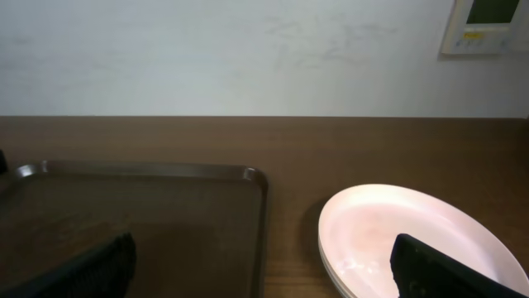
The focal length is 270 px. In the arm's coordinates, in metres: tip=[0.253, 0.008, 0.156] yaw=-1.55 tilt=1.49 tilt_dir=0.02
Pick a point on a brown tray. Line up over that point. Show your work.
Brown tray: at (190, 208)
Where the gripper would land: below the image
Offset right in the image ~ -0.101 m
Offset up in the image ~ 0.204 m
Image right, in the arm's axes = (cos(yaw), sin(yaw)) = (cos(-1.55), sin(-1.55)) = (0.021, -1.000)
Image up, in the arm's axes = (-sin(yaw), cos(yaw)) = (1.000, 0.021)
Move = offset right * image right + offset up * image up = -0.101 * (0.021, -1.000) + 0.204 * (1.000, 0.021) = (0.202, 0.105) m
New position = tip + move = (0.253, 0.008) + (0.202, 0.105) = (0.455, 0.113) m
Distance to move = sqrt(0.202**2 + 0.105**2) = 0.228 m
Lined up to begin with (within 0.02 m)? 0.228 >= 0.02, so no
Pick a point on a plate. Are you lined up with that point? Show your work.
Plate: at (374, 211)
Where the gripper would land: below the image
Offset right in the image ~ 0.134 m
Offset up in the image ~ 0.186 m
Image right, in the arm's axes = (cos(yaw), sin(yaw)) = (cos(-1.55), sin(-1.55)) = (0.021, -1.000)
Image up, in the arm's axes = (-sin(yaw), cos(yaw)) = (1.000, 0.021)
Move = offset right * image right + offset up * image up = 0.134 * (0.021, -1.000) + 0.186 * (1.000, 0.021) = (0.189, -0.130) m
New position = tip + move = (0.253, 0.008) + (0.189, -0.130) = (0.442, -0.122) m
Distance to move = sqrt(0.189**2 + (-0.130)**2) = 0.229 m
Lined up (within 0.02 m)? 0.229 >= 0.02, so no
